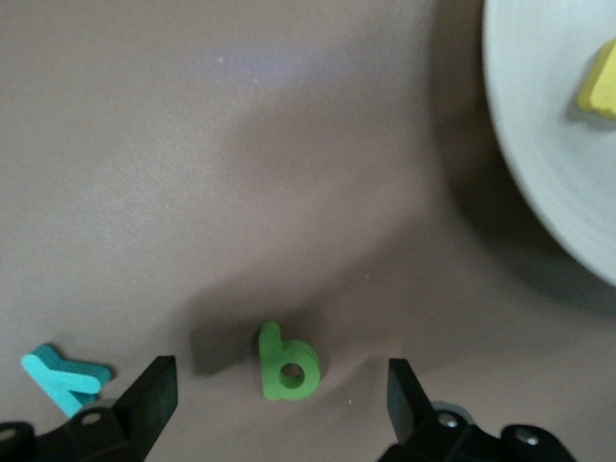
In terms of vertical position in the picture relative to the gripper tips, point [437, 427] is further down.
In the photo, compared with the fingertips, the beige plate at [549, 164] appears higher.
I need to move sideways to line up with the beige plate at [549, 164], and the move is 9.5 centimeters to the right.
